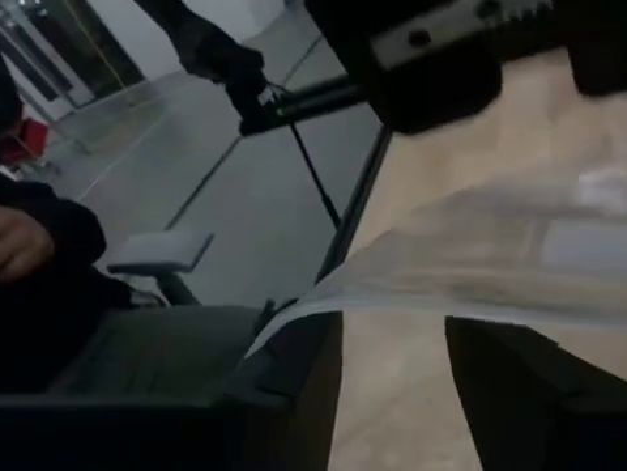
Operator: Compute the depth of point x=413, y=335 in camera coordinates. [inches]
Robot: Around 10.4 in.
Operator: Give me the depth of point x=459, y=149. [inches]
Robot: Depth: 15.2 in.
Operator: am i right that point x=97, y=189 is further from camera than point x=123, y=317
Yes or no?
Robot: yes
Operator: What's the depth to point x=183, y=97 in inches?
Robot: That's 163.3 in.
